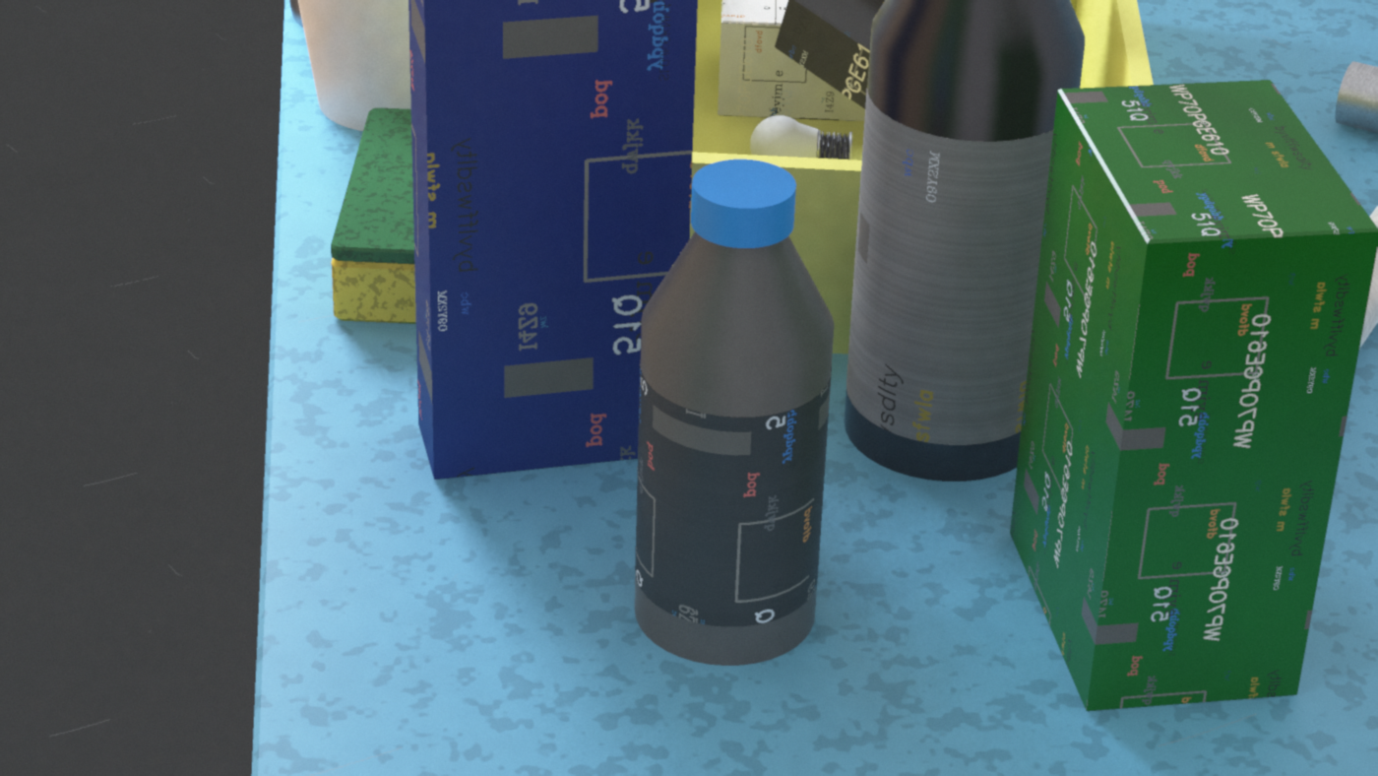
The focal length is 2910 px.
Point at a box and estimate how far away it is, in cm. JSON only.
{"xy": [1186, 389], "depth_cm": 82.4}
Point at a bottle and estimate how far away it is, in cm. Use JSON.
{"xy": [732, 428], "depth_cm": 85.0}
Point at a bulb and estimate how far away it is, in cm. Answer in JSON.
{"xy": [797, 141], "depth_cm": 115.0}
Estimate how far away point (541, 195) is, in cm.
92.9
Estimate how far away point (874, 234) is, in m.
0.955
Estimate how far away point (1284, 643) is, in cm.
88.0
